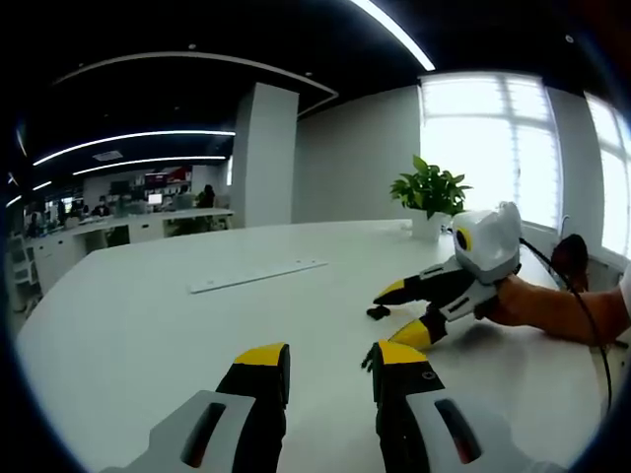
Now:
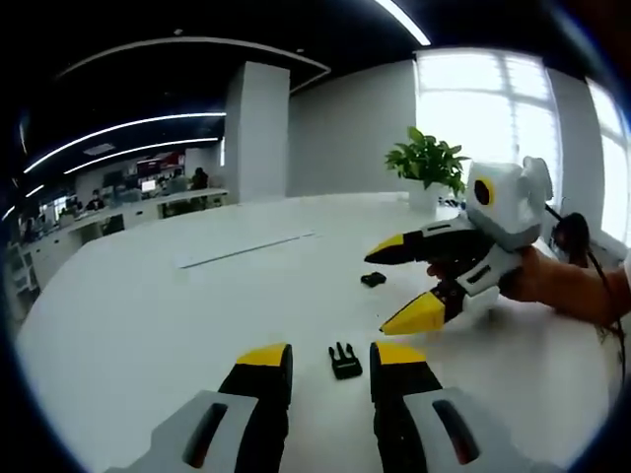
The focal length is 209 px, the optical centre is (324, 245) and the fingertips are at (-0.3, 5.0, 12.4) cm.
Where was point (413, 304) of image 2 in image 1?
[406, 328]
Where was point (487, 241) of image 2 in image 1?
[470, 278]
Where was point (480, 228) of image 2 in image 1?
[465, 267]
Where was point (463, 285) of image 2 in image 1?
[445, 313]
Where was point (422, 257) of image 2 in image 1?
[420, 298]
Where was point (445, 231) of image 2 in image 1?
[438, 273]
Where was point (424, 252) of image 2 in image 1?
[421, 294]
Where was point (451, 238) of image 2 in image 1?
[442, 279]
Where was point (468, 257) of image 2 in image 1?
[455, 292]
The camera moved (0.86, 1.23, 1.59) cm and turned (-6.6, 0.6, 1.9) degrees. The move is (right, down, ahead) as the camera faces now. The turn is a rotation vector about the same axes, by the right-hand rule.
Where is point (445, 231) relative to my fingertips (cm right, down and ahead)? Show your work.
Match in image 1: (438, 273)
Lens distortion: noticeable, but triangulation still works here
Corrected for the turn = (438, 273) rotated by (6.6, -0.6, -1.9) degrees = (435, 245)
Parallax in y = 245 - 231 = 14 px
Pixels from centre = 245 - 245 = 0 px
Depth = (focal length · move down - pixels from centre · move ahead) / parallax = (209 · 1.23 - 0 · 1.59) / 14 = (257.07 - 0) / 14 = 257.07 / 14 = 18.4 cm
Right of the camera ≈ 12.1 cm
Down from the camera ≈ -1.5 cm
From the fingertips = (right, down, depth) - fingertips = (12.1, -1.5, 18.4) - (-0.3, 5.0, 12.4) = (12.4, -6.5, 6.0) cm
Between the fingers? no
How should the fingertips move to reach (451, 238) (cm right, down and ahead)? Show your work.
Match in image 1: (442, 279)
Lens distortion: noticeable, but triangulation still works here
Corrected for the turn = (442, 279) rotated by (6.6, -0.6, -1.9) degrees = (439, 251)
Parallax in y = 251 - 238 = 13 px
Pixels from centre = 251 - 245 = 6 px
Depth = (focal length · move down - pixels from centre · move ahead) / parallax = (209 · 1.23 - 6 · 1.59) / 13 = (257.07 - 9.54) / 13 = 247.53 / 13 = 19.0 cm
Right of the camera ≈ 13.3 cm
Down from the camera ≈ -0.7 cm
From the fingertips = (right, down, depth) - fingertips = (13.3, -0.7, 19.0) - (-0.3, 5.0, 12.4) = (13.6, -5.7, 6.6) cm
Between the fingers? no
